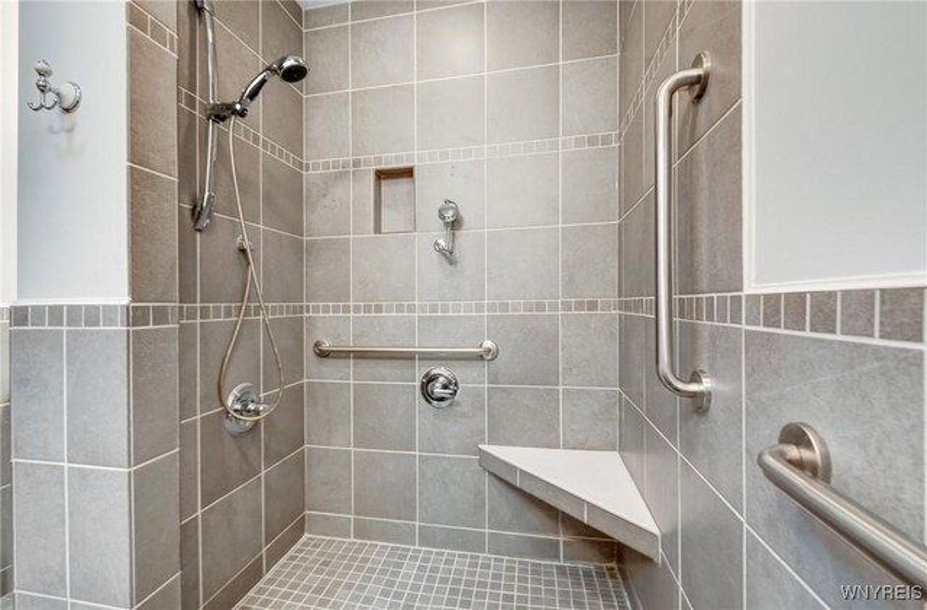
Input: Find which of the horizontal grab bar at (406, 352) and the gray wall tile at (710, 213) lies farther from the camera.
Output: the horizontal grab bar
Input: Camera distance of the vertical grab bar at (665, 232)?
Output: about 34.6 inches
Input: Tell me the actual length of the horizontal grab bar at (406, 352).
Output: about 27.6 inches
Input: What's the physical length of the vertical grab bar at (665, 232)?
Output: about 25.2 inches
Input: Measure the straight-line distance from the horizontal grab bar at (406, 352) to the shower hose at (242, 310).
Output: about 23.6 inches
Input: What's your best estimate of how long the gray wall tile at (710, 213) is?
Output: about 13.6 inches
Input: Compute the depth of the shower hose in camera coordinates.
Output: about 56.6 inches
